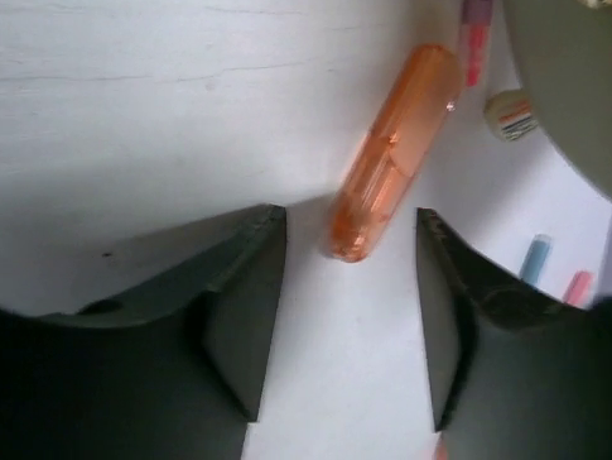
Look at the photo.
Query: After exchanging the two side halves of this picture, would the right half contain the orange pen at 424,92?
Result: no
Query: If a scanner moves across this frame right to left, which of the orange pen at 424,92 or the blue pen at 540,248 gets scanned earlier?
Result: the blue pen
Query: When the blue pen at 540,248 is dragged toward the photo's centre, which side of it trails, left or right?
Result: right
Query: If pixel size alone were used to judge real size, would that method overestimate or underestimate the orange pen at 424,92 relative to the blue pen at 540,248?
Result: overestimate
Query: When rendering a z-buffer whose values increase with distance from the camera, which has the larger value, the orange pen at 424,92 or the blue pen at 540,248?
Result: the blue pen
